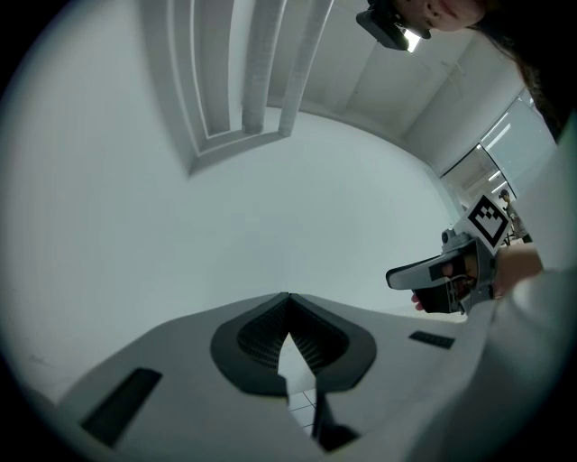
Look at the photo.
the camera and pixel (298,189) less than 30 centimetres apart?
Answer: no
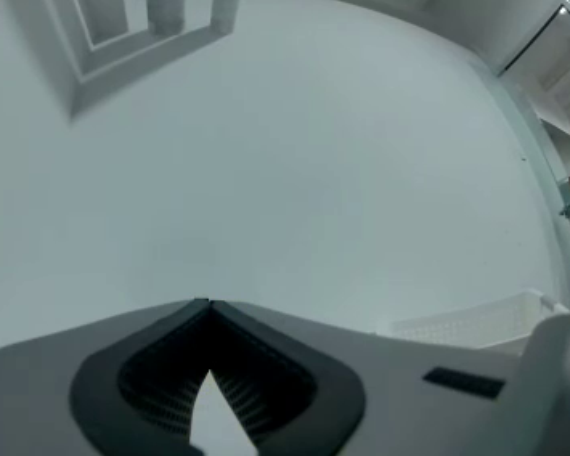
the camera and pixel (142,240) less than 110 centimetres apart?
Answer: yes
